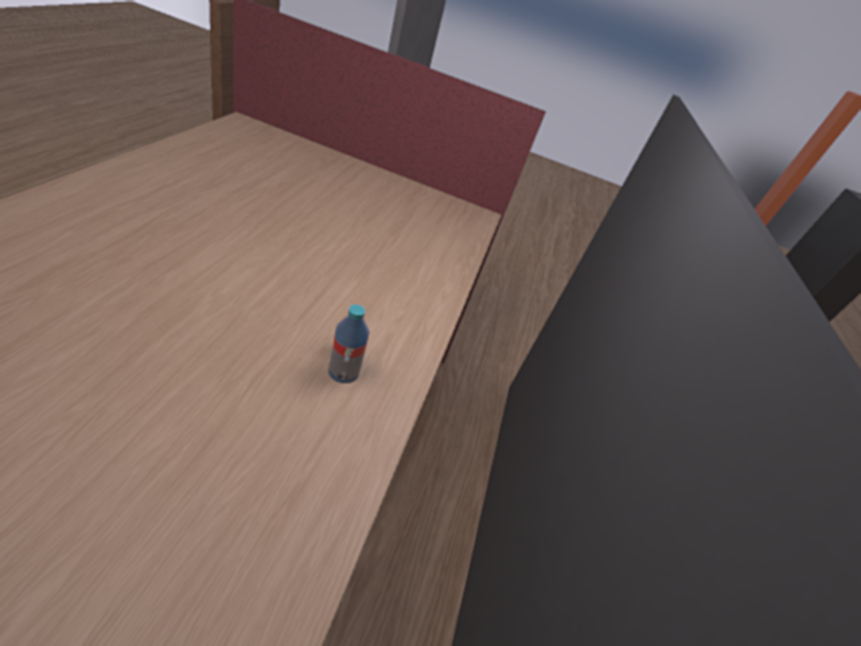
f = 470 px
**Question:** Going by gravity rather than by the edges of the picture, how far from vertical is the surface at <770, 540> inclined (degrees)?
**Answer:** 0

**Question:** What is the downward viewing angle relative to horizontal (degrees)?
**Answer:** 39

